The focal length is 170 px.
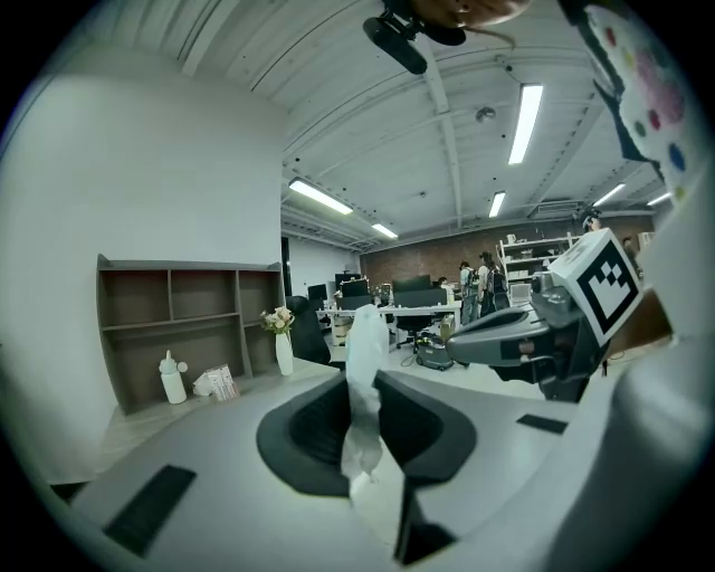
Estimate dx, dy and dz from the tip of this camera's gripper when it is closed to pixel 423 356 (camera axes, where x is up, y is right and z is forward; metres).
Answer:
(-0.938, 0.919, 2.001)

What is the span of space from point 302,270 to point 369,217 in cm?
239.1

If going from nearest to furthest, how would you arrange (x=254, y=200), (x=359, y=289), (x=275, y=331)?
(x=275, y=331) < (x=254, y=200) < (x=359, y=289)

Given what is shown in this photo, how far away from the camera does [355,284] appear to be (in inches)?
126.54

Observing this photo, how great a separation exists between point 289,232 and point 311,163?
240.1cm

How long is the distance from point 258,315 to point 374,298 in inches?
92.27

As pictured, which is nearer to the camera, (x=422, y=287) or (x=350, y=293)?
(x=422, y=287)

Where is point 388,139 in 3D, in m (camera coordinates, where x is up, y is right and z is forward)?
(1.853, 0.394, 1.683)

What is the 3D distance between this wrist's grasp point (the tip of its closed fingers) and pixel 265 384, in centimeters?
78.3

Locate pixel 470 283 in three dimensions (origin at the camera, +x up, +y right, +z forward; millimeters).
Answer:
(53, 2566, 3327)

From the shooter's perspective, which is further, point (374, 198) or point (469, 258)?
point (469, 258)

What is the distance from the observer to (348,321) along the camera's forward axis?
3.72 m

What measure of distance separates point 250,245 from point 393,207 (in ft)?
11.57

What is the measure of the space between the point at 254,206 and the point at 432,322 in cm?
294.1

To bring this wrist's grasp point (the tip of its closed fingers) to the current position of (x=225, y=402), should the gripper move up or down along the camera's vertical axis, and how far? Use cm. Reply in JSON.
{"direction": "down", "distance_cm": 40.0}

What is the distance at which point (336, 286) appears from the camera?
5.28m

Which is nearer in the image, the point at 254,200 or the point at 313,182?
the point at 254,200

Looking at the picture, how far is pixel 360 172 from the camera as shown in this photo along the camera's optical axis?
239.0 cm

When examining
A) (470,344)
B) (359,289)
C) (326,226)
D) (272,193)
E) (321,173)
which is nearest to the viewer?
(470,344)

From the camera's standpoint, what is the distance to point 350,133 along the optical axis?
1603 mm

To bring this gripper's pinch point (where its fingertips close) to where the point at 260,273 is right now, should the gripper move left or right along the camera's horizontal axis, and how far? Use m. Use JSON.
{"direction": "left", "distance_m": 0.557}

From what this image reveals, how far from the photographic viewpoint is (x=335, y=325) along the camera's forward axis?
11.948 ft

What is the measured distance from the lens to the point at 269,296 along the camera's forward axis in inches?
38.17

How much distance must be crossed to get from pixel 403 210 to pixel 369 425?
438.4 centimetres

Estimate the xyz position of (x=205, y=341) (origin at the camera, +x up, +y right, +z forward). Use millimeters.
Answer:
(-270, -735, 617)

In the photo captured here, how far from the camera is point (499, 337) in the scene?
112mm

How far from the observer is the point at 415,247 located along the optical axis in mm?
5240
